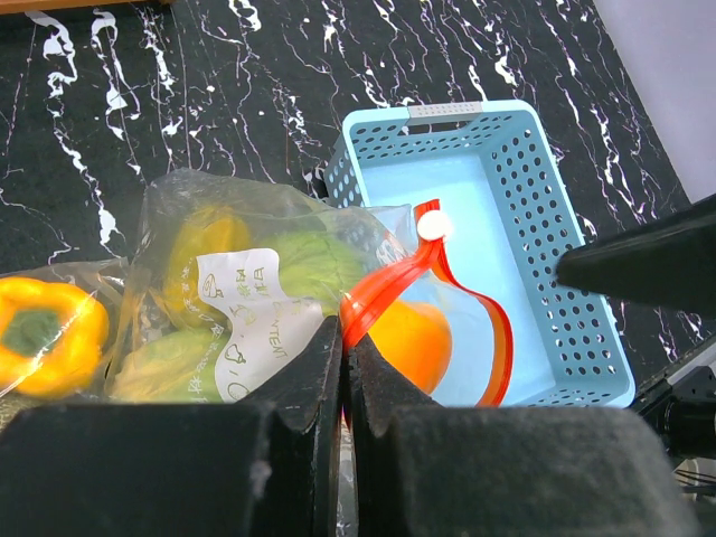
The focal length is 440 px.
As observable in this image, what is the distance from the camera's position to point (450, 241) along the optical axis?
0.45 metres

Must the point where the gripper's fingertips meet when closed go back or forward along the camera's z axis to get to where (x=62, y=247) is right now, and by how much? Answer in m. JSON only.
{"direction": "forward", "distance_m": 0.173}

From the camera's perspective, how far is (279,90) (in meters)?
0.42

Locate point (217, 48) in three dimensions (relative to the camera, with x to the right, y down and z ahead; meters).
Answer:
(-0.123, -0.208, 0.406)

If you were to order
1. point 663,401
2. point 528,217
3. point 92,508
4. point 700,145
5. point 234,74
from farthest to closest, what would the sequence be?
point 700,145, point 663,401, point 528,217, point 234,74, point 92,508

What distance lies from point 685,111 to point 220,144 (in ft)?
2.19

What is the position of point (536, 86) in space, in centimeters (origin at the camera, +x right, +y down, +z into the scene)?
(23.9, -23.7, 55.7)

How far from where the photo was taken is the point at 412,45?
1.624 feet

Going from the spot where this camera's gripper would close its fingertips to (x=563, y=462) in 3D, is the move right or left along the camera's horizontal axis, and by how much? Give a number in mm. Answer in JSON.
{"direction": "right", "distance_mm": 17}

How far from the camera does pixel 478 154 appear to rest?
0.48m

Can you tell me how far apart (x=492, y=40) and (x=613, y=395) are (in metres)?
0.43

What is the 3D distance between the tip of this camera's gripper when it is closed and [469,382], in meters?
0.30

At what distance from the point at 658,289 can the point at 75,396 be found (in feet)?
1.00

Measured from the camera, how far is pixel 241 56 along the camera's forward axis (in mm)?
413

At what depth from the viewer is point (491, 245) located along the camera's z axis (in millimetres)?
466

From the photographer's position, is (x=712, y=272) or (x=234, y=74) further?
(x=234, y=74)

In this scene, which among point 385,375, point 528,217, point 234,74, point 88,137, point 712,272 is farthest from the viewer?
point 528,217

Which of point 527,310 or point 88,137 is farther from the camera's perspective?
point 527,310

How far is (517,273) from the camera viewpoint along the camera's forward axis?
1.541 ft

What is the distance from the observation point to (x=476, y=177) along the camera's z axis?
0.48m

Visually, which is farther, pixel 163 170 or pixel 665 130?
pixel 665 130

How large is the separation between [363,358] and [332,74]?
40.8cm

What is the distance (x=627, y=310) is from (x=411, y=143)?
13.44 inches

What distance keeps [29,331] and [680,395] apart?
0.65 metres

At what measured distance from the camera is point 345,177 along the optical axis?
35.3 cm

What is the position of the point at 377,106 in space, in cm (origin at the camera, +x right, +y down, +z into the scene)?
(2.9, -17.2, 45.7)

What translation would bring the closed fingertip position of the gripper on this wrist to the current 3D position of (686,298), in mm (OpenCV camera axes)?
(133, -9, 20)
